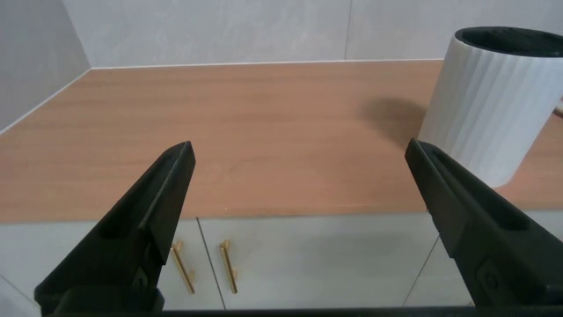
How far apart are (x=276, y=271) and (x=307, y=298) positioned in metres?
0.148

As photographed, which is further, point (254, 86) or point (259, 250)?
point (254, 86)

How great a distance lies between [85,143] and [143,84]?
27.9cm

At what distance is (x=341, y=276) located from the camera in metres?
0.560

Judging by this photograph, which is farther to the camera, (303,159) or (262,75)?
(262,75)

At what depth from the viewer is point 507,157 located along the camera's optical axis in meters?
0.398

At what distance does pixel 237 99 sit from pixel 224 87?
0.085 meters

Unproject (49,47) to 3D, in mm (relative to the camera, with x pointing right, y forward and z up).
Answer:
(-593, 708, 293)

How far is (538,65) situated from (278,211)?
0.360 metres

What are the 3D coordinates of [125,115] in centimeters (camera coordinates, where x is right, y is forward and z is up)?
(-34.9, 62.5, 10.5)

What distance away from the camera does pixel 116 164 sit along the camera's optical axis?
49.2 centimetres

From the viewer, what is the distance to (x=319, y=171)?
0.469 metres

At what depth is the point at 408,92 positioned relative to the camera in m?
0.704

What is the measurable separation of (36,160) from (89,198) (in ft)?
0.582

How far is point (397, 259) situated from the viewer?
526 mm

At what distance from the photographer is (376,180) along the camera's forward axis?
1.484 ft

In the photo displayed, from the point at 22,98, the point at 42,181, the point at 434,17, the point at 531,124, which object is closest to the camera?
the point at 531,124

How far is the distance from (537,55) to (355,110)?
0.334m

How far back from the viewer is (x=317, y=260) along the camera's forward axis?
1.669ft

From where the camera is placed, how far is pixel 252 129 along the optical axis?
22.53 inches

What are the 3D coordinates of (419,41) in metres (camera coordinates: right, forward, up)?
(0.412, 0.846, 0.365)

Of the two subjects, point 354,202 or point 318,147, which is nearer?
point 354,202

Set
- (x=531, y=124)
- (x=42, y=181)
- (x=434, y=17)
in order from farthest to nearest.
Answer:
(x=434, y=17) → (x=42, y=181) → (x=531, y=124)
